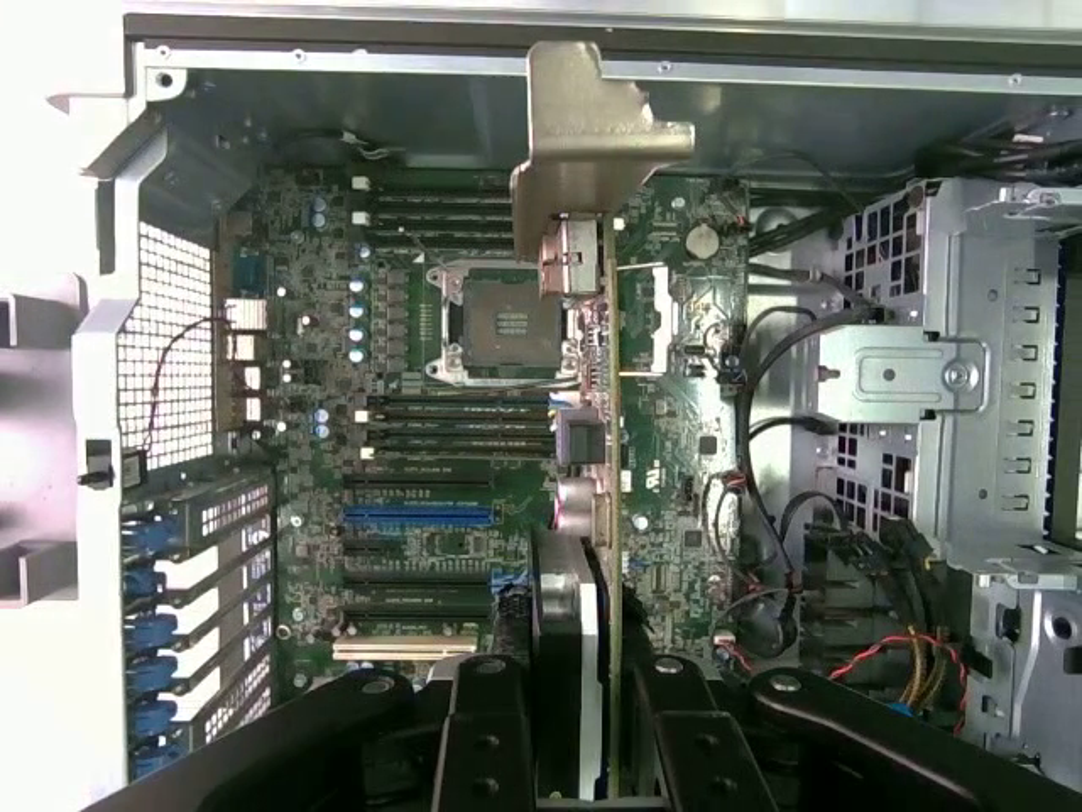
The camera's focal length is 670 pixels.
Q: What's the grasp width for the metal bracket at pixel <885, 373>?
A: 0.048 metres
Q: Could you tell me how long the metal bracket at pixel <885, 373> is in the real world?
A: 0.083 metres
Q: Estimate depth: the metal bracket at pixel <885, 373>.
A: 0.327 metres
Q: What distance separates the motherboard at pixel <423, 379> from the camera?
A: 0.401 metres
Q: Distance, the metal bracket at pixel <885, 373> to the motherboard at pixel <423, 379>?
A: 0.251 metres
